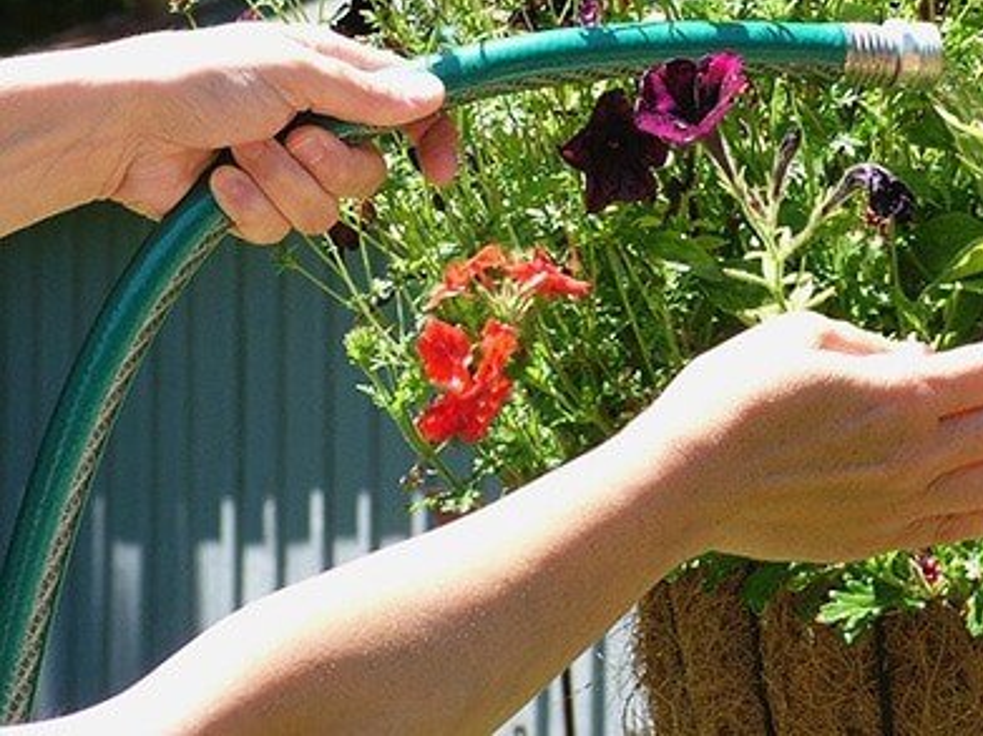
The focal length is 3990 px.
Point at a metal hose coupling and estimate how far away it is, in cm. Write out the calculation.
Position in the image: (893, 54)
Opposite edges: (848, 54), (941, 56)
Apparent span = sqrt((941 - 848)^2 + (56 - 54)^2) = 93 px
True span: about 3.7 cm
Distance = focal length * true span / apparent span = 3990 * 3.7 / 93 = 158.7 cm
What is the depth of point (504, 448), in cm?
179.6
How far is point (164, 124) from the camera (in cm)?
167.0
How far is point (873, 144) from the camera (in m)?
1.759
